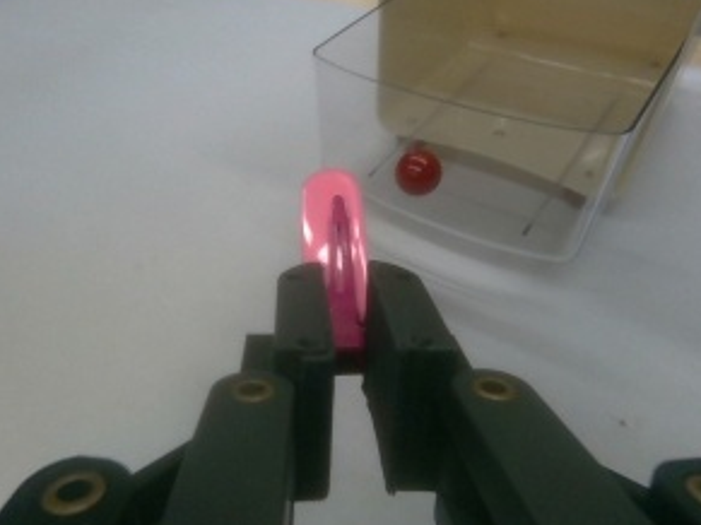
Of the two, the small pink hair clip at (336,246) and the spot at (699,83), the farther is the spot at (699,83).
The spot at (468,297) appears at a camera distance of 23.1 centimeters.
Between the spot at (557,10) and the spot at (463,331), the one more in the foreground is the spot at (463,331).
